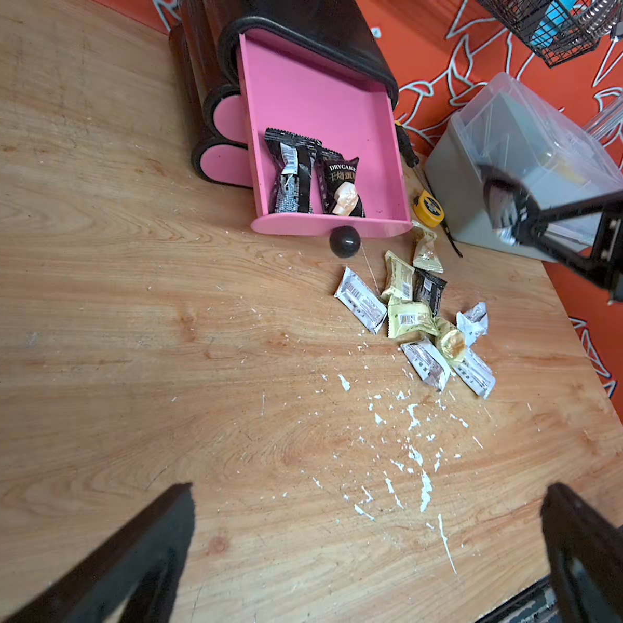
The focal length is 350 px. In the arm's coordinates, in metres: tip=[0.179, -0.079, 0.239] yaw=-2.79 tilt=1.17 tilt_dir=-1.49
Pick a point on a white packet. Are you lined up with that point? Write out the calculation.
White packet: pixel (360, 299)
Going straight down, the gripper lands at: (195, 542)
Offset right in the image ≈ 0.126 m
Offset up in the image ≈ 0.239 m
Image right, in the arm's axes = (cos(yaw), sin(yaw)) = (cos(-2.79), sin(-2.79)) = (-0.939, -0.344)
Image up, in the arm's axes = (-sin(yaw), cos(yaw)) = (0.344, -0.939)
Move = offset right × image right + offset up × image up = 0.126 × (-0.939, -0.344) + 0.239 × (0.344, -0.939) = (-0.036, -0.268) m
Target = tip + move = (0.179, -0.079) + (-0.036, -0.268) = (0.143, -0.347) m
Distance to move = √((-0.036)² + (-0.268)²) = 0.270 m
Lined up (within 0.02 m)? 0.270 ≥ 0.02, so no
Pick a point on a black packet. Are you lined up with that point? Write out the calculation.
Black packet: pixel (294, 150)
Going straight down, the gripper lands at: (195, 542)
Offset right in the image ≈ -0.013 m (measured in the arm's xy plane; from this camera angle, the point appears right of the landing spot)
Offset up in the image ≈ 0.282 m
Image right, in the arm's axes = (cos(yaw), sin(yaw)) = (cos(-2.79), sin(-2.79)) = (-0.939, -0.344)
Image up, in the arm's axes = (-sin(yaw), cos(yaw)) = (0.344, -0.939)
Move = offset right × image right + offset up × image up = -0.013 × (-0.939, -0.344) + 0.282 × (0.344, -0.939) = (0.109, -0.260) m
Target = tip + move = (0.179, -0.079) + (0.109, -0.260) = (0.288, -0.339) m
Distance to move = √(0.109² + (-0.260)²) = 0.282 m
Lined up (within 0.02 m)? 0.282 ≥ 0.02, so no
